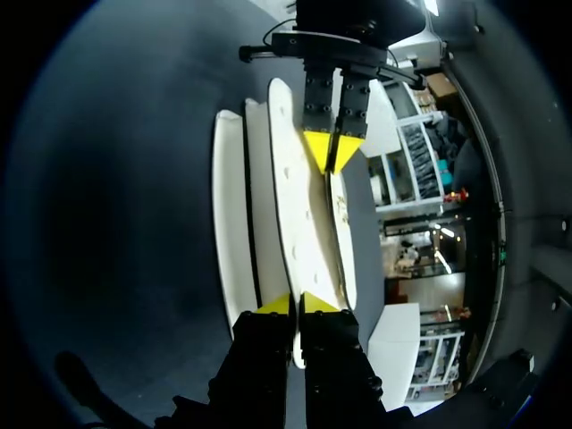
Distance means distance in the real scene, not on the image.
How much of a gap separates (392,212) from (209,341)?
256.9cm

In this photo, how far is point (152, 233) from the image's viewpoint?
9.0cm

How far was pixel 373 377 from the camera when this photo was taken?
48 millimetres

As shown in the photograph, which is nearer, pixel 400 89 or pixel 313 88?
pixel 313 88

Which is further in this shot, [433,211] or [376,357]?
[433,211]

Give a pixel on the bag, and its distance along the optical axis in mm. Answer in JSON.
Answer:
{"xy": [299, 224], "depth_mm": 113}

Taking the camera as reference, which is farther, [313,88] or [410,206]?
[410,206]

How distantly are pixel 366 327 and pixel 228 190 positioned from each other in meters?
0.476

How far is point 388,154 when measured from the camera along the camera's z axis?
2367 mm

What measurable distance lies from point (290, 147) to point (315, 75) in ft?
0.209

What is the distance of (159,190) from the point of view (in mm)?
96

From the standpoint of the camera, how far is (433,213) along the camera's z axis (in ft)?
7.122

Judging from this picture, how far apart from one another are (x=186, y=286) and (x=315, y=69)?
17.7 cm

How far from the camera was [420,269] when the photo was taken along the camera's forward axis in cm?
357.0

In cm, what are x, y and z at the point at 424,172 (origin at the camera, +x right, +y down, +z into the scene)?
(167.7, -65.5, 198.3)

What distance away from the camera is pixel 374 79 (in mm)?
102

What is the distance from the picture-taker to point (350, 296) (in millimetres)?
164

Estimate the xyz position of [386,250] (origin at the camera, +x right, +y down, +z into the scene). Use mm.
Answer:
(2275, 702, 4333)
